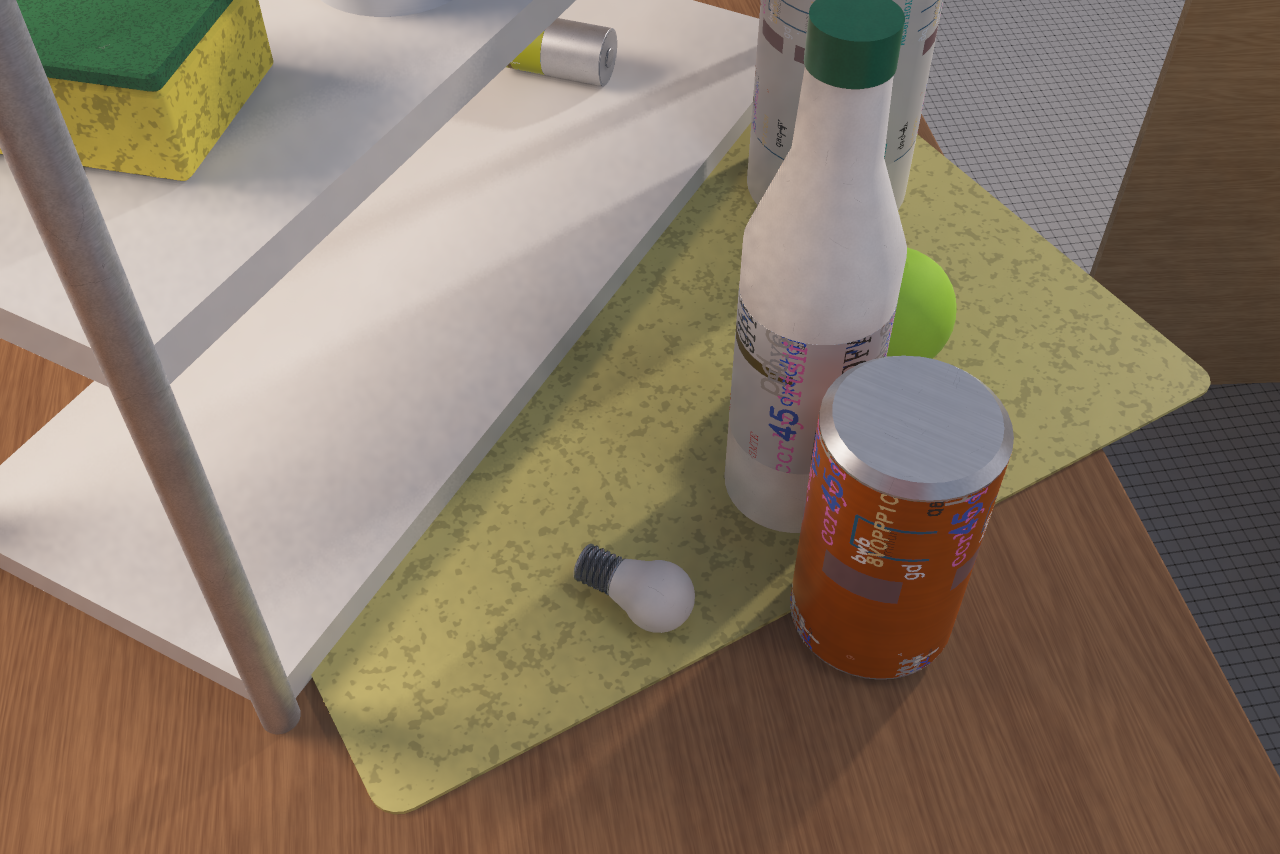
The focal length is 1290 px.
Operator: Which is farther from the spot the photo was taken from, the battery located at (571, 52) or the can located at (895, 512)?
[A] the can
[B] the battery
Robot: [B]
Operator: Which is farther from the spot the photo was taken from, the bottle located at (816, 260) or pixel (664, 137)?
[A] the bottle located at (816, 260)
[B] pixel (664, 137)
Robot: [B]
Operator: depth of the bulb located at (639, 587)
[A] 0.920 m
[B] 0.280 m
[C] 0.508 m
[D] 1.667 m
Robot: [C]
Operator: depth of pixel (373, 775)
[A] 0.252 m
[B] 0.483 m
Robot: [B]
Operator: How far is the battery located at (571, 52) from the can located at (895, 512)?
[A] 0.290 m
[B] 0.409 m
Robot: [B]
